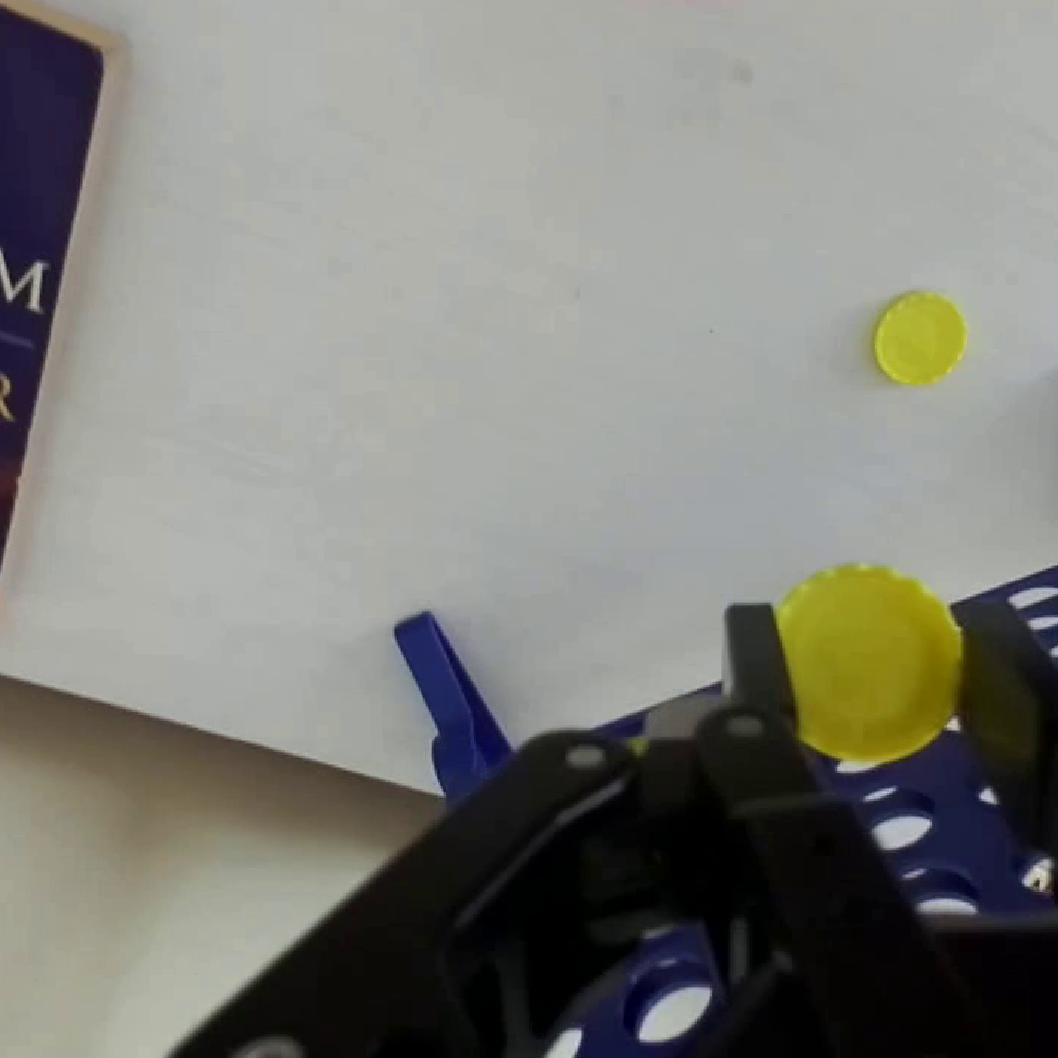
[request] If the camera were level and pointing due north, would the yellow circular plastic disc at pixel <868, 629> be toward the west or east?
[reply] East
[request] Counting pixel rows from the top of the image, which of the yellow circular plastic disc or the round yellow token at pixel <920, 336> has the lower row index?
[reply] The round yellow token
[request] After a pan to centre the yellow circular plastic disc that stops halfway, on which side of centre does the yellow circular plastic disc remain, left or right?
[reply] Right
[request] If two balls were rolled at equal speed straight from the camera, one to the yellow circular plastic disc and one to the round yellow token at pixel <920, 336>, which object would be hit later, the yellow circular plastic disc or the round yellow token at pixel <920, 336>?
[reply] The round yellow token
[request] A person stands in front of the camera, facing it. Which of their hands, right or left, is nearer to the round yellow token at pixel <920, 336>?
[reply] Left
